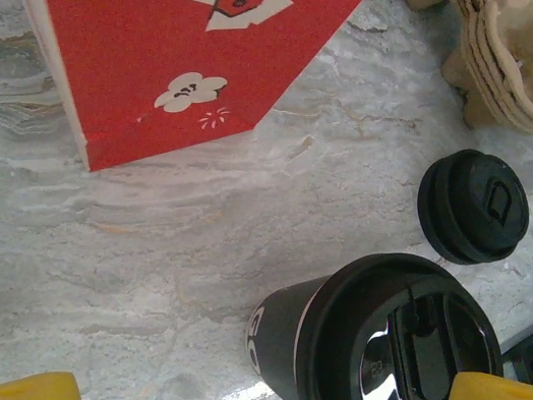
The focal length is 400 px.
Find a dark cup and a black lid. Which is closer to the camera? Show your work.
Dark cup: pixel (362, 346), depth ≈ 13.5 cm
Black lid: pixel (473, 208), depth ≈ 27.8 cm
Comparison: 13.5 < 27.8
Closer: dark cup
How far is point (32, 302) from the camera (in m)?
0.212
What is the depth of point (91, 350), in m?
0.219
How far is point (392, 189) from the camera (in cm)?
30.2
